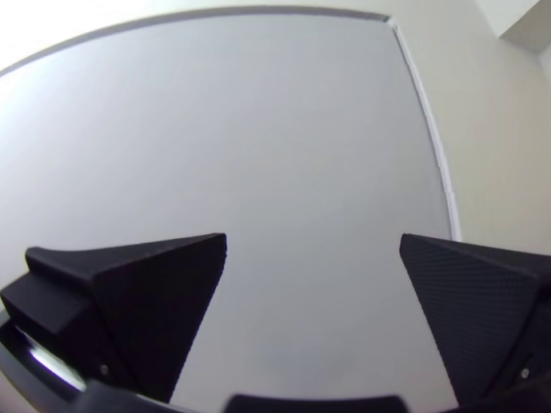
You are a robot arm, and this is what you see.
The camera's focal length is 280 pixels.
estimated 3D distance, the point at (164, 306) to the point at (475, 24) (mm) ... 1278
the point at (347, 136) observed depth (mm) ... 585
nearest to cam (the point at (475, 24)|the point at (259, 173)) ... point at (259, 173)
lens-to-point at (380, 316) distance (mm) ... 532
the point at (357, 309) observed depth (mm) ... 532
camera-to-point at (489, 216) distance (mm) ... 576
